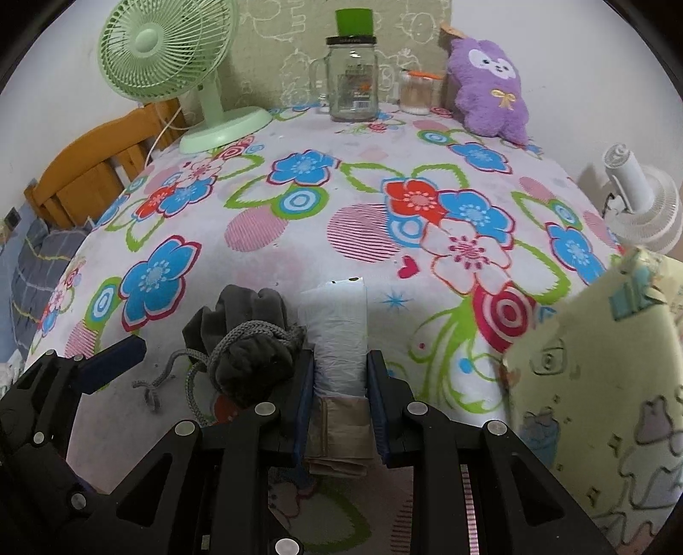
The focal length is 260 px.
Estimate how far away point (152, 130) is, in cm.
39.1
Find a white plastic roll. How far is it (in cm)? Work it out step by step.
Location: (333, 311)
Opposite edges: (306, 338), (367, 337)
Size in pixels = √((367 - 306)² + (338 - 337)²) = 61 px
Real size ≈ 2.7 cm
Depth = focal length × real size / size in pixels = 260 × 2.7 / 61 = 11.5 cm
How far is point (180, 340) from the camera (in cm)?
14.2
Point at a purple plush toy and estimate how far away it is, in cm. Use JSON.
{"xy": [491, 105], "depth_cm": 27.0}
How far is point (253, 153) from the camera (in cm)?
28.6
